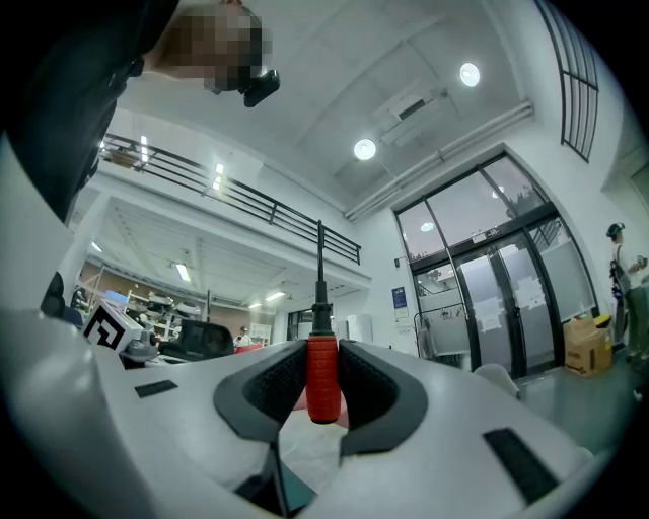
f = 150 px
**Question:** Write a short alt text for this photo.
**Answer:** Fisheye gripper view of a bright, high-ceilinged workspace

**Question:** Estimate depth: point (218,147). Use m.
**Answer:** 2.91 m

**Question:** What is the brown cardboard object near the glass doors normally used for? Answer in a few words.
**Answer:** Storing or shipping things

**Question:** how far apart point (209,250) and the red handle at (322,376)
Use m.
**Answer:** 3.42 m

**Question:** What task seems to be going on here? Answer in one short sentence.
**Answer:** A gripper is holding a tool with a red handle upright.

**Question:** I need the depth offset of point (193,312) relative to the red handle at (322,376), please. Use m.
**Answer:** 1.39 m

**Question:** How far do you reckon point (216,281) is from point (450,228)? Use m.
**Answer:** 6.21 m

